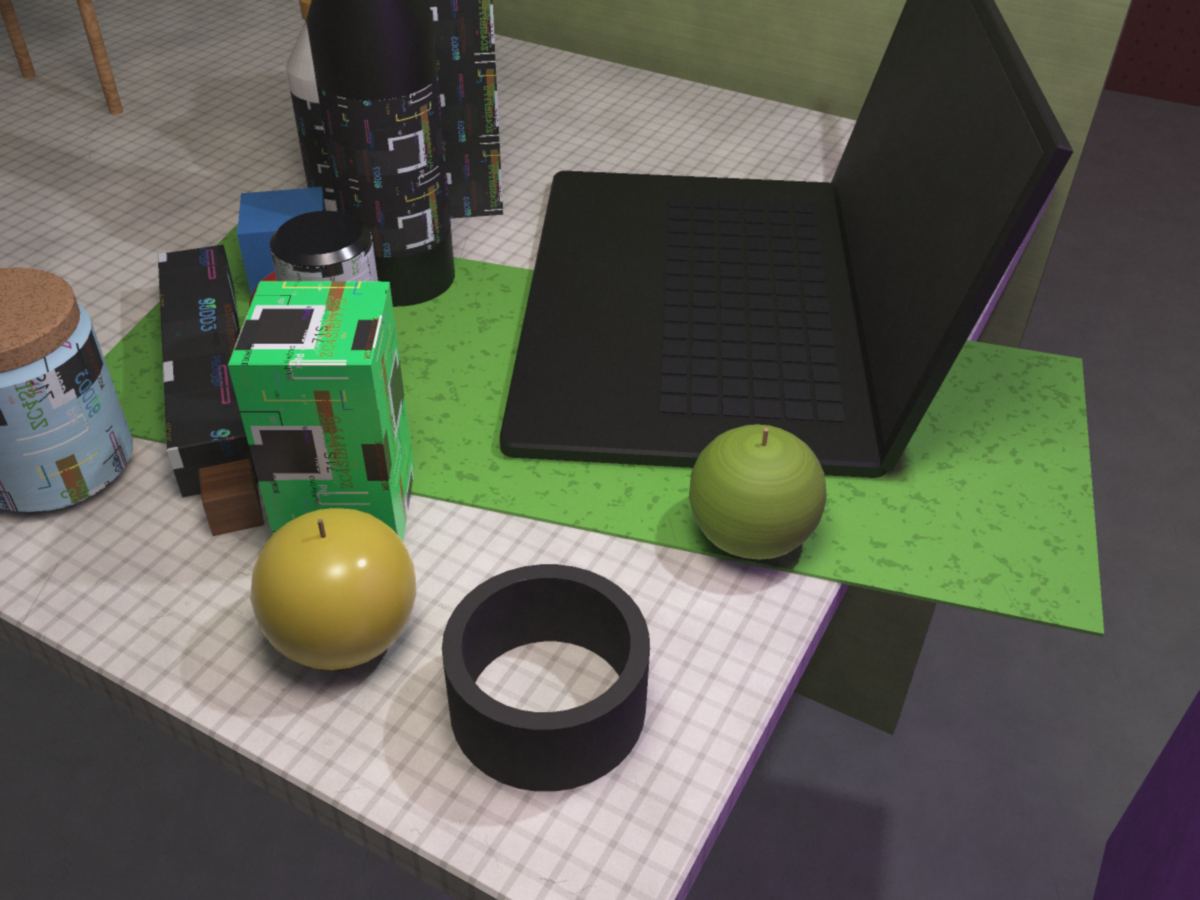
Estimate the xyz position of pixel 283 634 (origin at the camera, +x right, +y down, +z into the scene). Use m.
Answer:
(-0.144, 0.084, 0.511)

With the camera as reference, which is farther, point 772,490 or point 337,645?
point 772,490

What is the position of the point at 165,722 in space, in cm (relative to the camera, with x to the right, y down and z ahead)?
(-21.0, 13.2, 54.2)

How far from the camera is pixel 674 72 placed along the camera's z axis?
110.3cm

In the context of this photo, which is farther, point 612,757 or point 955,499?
point 955,499

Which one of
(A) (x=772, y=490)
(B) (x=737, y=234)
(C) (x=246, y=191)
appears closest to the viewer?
(A) (x=772, y=490)

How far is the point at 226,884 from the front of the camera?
1.361 m

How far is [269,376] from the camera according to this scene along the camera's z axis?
0.517 m

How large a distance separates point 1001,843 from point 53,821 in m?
1.200

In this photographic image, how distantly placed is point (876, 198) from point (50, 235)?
0.609 meters

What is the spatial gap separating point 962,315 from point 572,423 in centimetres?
22.9

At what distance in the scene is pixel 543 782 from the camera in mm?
496

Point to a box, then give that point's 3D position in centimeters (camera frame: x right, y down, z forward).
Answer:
(199, 363), at (-23.8, -5.1, 66.6)

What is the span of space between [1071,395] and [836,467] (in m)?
0.182

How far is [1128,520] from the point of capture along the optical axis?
1.846 m

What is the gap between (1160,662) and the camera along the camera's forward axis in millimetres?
1630

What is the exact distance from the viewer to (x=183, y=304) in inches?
28.00

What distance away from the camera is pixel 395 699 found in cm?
53.7
